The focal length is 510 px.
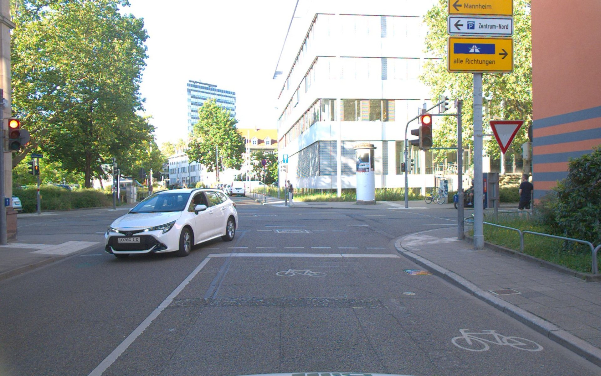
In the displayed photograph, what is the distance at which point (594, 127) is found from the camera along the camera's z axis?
47.3 ft

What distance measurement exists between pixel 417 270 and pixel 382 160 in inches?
1524

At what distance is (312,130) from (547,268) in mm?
42121

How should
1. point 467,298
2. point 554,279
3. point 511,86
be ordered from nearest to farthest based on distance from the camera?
point 467,298
point 554,279
point 511,86

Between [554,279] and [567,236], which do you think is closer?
[554,279]

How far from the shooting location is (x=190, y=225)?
1180cm

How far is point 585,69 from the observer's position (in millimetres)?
14707

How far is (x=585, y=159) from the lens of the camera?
8946 mm

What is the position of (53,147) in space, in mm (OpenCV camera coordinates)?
(-20980, -3005, 42074)

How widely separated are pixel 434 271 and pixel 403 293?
2.35m

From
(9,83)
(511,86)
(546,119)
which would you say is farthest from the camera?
(511,86)

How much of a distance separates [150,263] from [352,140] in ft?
125

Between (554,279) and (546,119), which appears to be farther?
(546,119)

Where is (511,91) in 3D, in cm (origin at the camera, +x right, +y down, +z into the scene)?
(1332, -574, 3273)

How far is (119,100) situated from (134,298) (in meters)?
27.7

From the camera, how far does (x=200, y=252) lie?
11735mm

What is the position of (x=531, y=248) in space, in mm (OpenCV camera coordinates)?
(4455, 1183, 9934)

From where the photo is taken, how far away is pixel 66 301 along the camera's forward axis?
23.5 ft

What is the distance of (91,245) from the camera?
14.2 m

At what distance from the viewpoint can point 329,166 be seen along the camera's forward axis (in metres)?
47.3

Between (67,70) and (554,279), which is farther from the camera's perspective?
(67,70)

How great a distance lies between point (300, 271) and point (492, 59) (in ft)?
20.5

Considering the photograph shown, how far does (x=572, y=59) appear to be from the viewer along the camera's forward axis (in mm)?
15310
